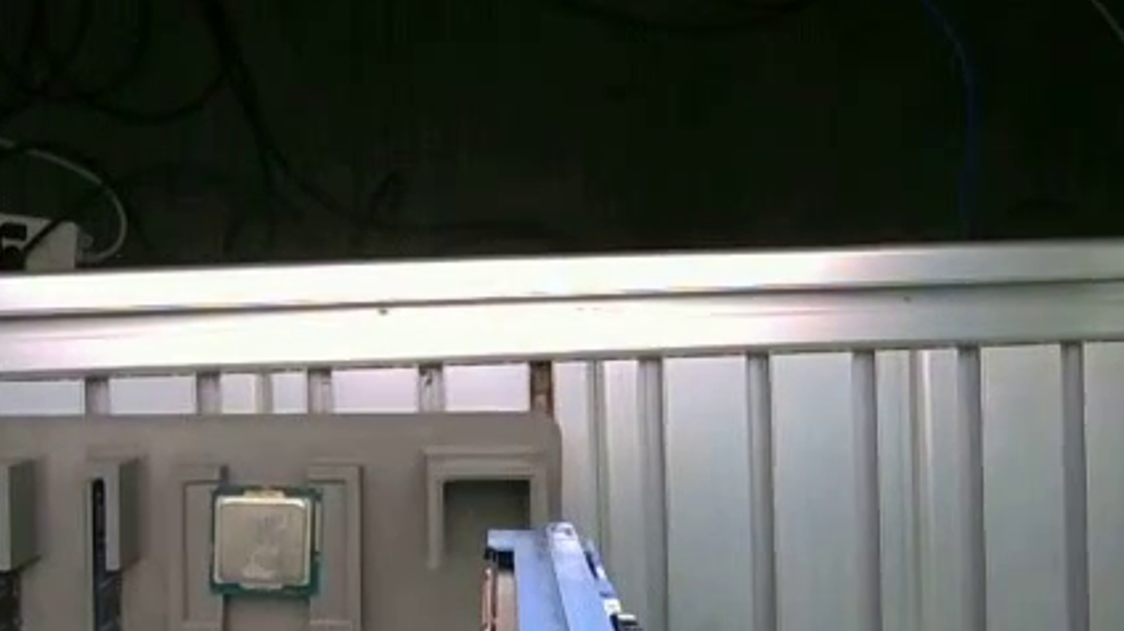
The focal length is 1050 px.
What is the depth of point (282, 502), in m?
0.358
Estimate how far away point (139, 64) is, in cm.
119.5
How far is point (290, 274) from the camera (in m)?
0.377
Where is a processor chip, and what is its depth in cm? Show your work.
Location: (261, 526)
Opposite edges: (213, 540), (316, 540)
Size in pixels = 316 - 213 = 103 px
Actual size ≈ 3.5 cm
Distance from the camera = focal length × actual size / size in pixels = 1050 × 3.5 / 103 = 35.7 cm
